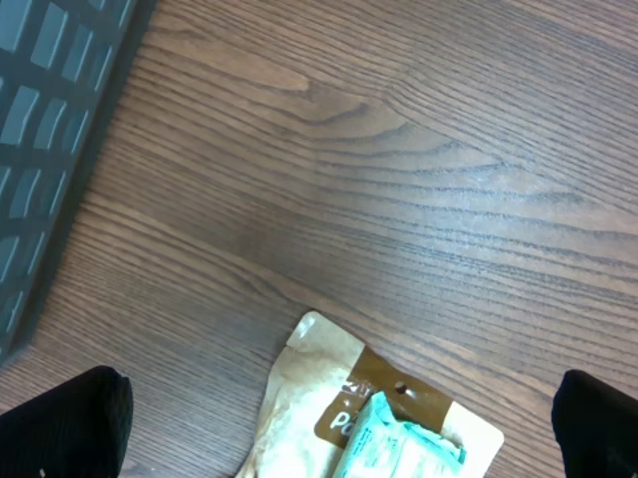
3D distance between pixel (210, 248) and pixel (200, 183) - 42 millimetres
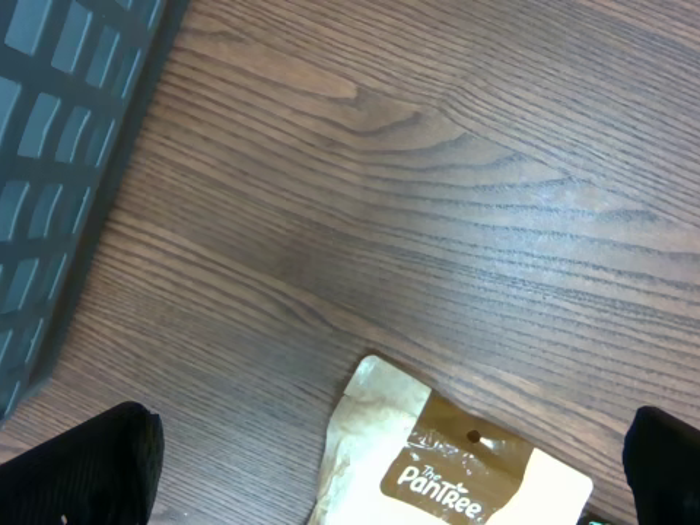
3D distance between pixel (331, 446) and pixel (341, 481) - 19 millimetres
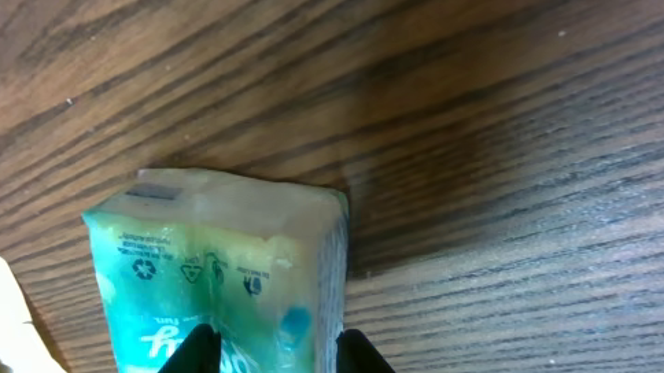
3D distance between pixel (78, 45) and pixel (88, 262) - 67 millimetres
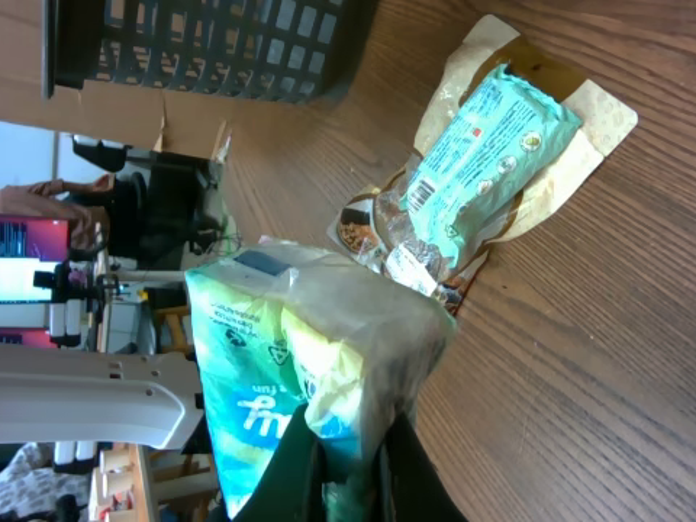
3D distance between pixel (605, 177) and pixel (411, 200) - 124 millimetres
